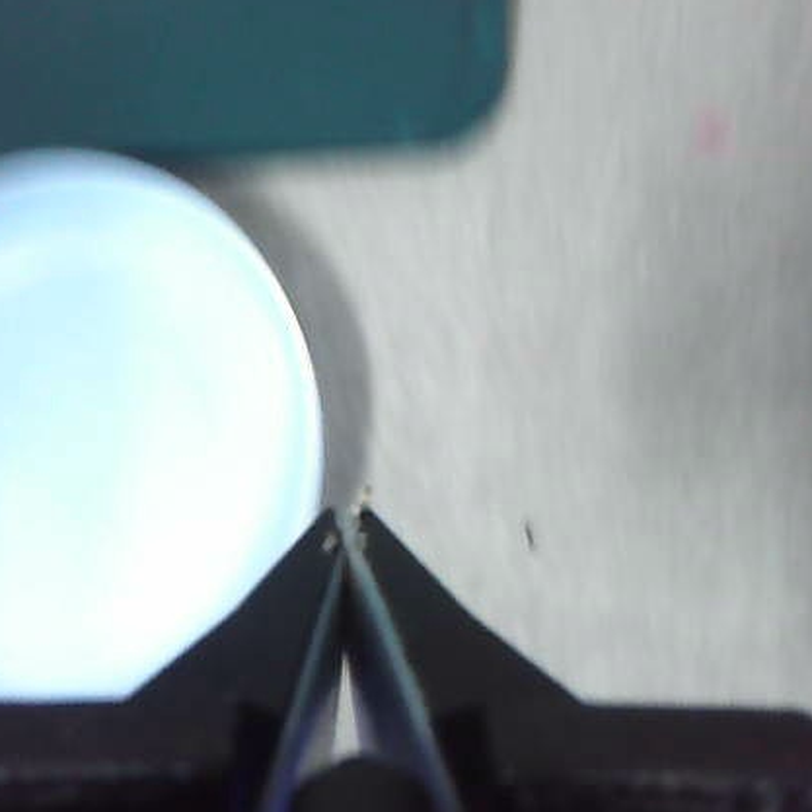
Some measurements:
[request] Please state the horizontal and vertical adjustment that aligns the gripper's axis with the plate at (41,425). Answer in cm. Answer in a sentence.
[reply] To center the plate at (41,425) on the tool axis, the gripper moves 10.8 centimeters to the left and 6.1 centimeters down.
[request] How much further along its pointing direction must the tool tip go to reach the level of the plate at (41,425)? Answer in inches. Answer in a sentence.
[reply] The axial distance from the jaws to the plate at (41,425) is 6.9 inches.
